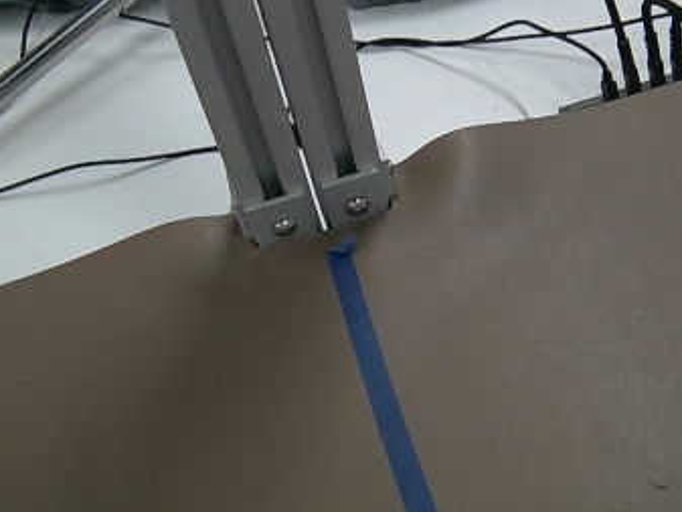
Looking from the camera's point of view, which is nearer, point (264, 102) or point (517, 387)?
point (517, 387)

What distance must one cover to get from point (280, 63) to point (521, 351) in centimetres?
14.1

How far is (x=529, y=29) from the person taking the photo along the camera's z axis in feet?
2.182

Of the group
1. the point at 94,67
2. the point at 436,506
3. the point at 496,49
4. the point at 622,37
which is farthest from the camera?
the point at 94,67

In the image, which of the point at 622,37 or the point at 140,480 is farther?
the point at 622,37

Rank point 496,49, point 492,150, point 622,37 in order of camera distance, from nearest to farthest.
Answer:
point 492,150
point 622,37
point 496,49

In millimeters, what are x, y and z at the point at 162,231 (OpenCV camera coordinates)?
(-79, -11, 431)

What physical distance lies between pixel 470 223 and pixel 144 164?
1.024 feet

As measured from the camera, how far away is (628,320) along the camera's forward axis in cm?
35.1

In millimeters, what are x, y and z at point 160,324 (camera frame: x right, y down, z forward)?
(-74, 29, 398)

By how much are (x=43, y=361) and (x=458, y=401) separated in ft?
0.572

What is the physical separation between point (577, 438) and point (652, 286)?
0.248 ft

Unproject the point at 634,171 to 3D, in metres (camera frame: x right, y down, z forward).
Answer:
(0.130, -0.038, 0.404)

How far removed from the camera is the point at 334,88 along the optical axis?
0.369 metres

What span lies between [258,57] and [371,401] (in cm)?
13.4

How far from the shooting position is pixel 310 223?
1.343 ft

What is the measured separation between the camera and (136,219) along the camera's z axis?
611mm

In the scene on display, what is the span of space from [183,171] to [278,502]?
1.134 ft

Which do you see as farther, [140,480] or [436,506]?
[140,480]

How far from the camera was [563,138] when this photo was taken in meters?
0.427

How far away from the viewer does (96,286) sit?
1.380ft

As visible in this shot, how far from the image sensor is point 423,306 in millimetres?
377

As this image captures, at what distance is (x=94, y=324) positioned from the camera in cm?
40.6
